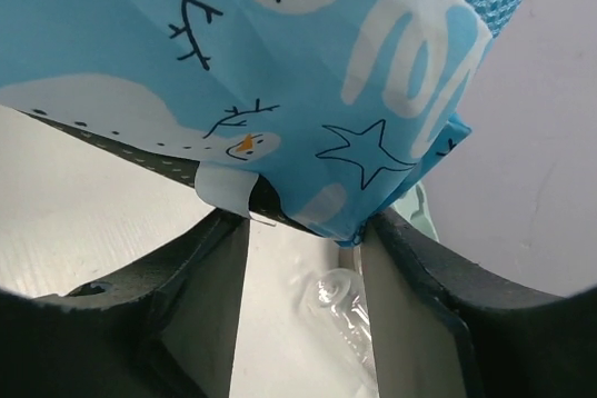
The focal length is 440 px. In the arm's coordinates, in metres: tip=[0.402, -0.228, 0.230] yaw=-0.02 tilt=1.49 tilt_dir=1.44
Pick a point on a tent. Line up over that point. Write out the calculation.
Tent: at (285, 49)
Going straight down, the gripper lands at: (16, 292)
Gap right in the picture ≈ -0.064 m (as if seen from straight overhead; perspective puts the point's pixel right of the landing spot)
Gap up in the picture ≈ -0.003 m
Picture right, in the arm's axes = (cos(yaw), sin(yaw)) = (cos(-0.02), sin(-0.02)) = (1.000, -0.020)
Picture up, in the arm's axes = (-sin(yaw), cos(yaw)) = (0.020, 1.000)
Move = gap right × picture right + gap up × picture up = -0.064 × (1.000, -0.020) + (-0.003) × (0.020, 1.000) = (-0.064, -0.002) m
New position = tip + move = (0.402, -0.228) + (-0.064, -0.002) = (0.338, -0.230) m
Length of the move = √((-0.064)² + (-0.002)²) = 0.064 m
Lined up before moving (within 0.02 m)? 0.064 ≥ 0.02, so no
